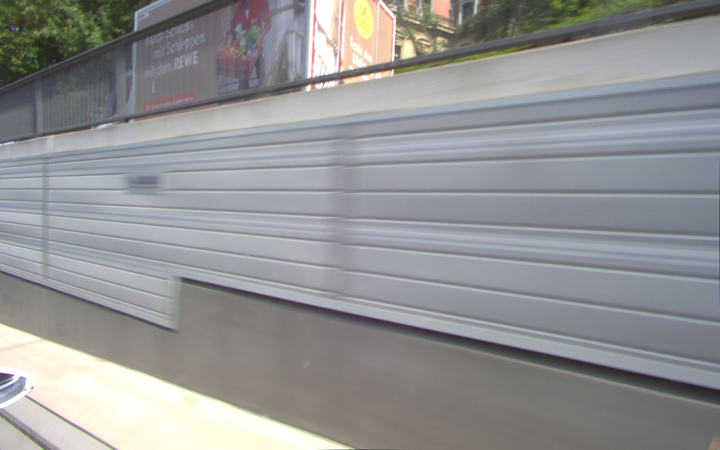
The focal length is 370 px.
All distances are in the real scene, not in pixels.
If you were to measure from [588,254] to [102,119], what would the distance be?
214 inches

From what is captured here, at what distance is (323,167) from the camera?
2.58 meters

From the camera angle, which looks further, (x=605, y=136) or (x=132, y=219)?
(x=132, y=219)

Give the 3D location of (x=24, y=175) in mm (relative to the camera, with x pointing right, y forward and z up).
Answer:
(-5036, 5518, 816)

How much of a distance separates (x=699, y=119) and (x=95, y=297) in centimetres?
552

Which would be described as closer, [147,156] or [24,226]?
[147,156]

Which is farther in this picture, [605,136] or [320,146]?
[320,146]

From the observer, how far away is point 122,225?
403 centimetres

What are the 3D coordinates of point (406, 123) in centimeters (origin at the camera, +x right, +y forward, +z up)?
(28, 223, 63)

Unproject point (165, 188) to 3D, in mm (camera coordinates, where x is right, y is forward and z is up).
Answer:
(-1891, 3574, 405)

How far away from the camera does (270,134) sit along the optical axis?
111 inches

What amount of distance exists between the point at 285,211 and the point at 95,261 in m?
3.09

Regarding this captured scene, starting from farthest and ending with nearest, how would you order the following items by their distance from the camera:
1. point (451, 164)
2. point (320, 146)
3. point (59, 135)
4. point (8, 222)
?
point (8, 222), point (59, 135), point (320, 146), point (451, 164)

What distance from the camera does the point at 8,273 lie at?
6.07 metres

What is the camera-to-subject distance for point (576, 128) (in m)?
1.76

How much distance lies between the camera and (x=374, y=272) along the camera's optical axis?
7.73ft

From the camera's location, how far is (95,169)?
4.35 m

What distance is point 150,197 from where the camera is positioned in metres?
3.75

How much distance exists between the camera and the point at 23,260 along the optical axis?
222 inches

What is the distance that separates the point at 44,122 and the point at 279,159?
532cm

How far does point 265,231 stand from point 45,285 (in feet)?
14.7

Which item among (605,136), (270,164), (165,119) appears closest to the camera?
(605,136)

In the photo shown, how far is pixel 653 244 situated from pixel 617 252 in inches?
5.3
